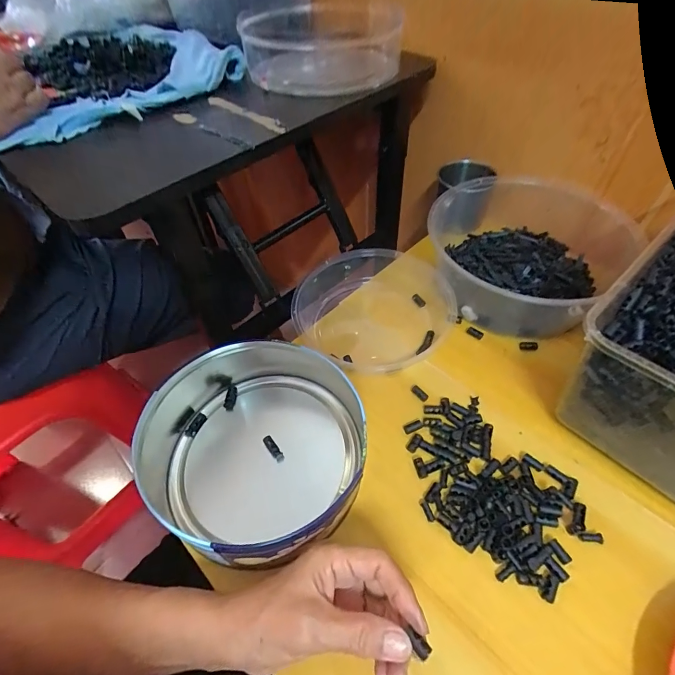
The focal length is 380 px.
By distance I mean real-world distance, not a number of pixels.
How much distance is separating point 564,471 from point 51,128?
2.025 feet

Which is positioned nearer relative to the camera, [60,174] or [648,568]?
[648,568]

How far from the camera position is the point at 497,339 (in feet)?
1.489

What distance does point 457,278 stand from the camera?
461mm

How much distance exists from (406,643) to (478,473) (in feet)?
0.524

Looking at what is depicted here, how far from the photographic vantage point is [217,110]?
420 millimetres

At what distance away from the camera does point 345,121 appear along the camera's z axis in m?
0.438

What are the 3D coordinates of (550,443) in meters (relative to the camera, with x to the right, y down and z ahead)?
(0.211, 0.105, 0.373)

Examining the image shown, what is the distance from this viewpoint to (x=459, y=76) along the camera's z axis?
0.534 m

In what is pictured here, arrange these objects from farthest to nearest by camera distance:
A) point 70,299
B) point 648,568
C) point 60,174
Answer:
point 70,299, point 60,174, point 648,568

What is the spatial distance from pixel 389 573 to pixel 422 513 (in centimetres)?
9.1

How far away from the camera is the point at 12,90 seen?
1.311ft

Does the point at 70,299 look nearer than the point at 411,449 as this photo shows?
No

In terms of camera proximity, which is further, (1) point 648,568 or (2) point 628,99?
(2) point 628,99

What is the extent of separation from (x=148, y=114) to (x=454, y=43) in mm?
390

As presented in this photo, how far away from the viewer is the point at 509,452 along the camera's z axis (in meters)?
0.363

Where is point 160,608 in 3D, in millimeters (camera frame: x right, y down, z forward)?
(-123, 188, 261)

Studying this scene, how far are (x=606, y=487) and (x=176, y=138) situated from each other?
55.5 centimetres

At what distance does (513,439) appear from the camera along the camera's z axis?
0.372m

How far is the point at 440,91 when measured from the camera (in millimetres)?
553

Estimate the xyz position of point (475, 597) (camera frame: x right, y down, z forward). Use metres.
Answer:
(0.110, 0.207, 0.300)

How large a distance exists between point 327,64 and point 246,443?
0.551m

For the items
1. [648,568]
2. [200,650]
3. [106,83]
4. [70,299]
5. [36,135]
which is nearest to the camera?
[200,650]
